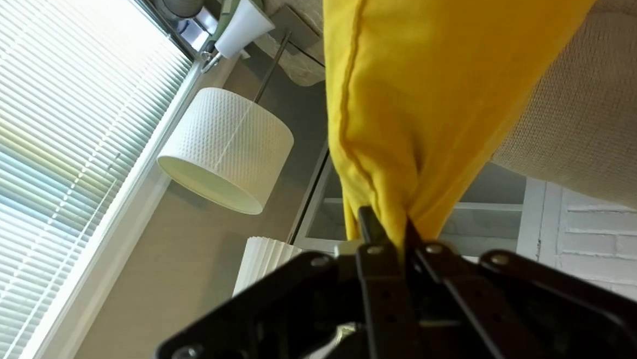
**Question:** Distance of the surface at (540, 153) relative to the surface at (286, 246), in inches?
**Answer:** They're about 30.6 inches apart.

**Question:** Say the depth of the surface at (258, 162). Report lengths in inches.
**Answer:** 41.1 inches from the camera.

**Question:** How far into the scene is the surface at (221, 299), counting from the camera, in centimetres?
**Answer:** Approximately 152.9 centimetres.

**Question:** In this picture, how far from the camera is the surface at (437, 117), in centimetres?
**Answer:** I'd estimate 15.7 centimetres.

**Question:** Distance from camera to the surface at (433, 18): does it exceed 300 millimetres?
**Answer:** Nope.

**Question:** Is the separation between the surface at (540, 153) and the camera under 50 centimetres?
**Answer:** Nope.

